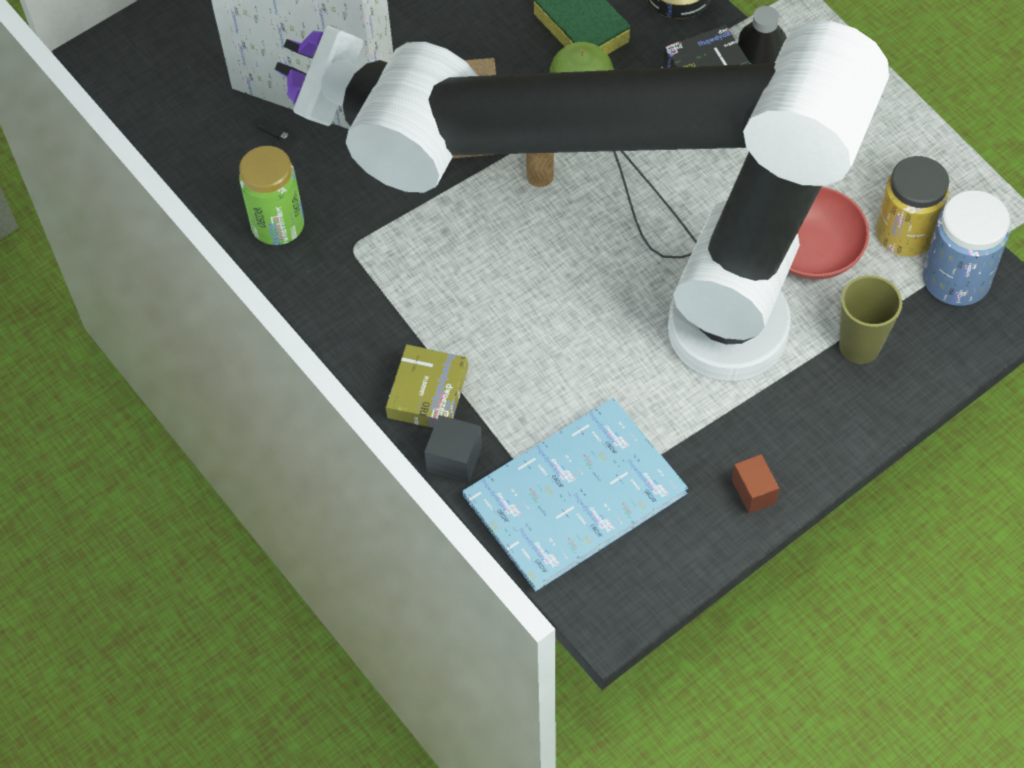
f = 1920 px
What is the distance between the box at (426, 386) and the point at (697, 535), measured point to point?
Roughly 1.1ft.
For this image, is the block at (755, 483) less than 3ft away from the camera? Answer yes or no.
no
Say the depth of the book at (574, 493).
The camera is 6.9ft from the book at (574, 493).
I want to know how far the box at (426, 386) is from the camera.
About 7.1ft.
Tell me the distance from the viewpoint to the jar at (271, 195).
Approximately 7.2ft.
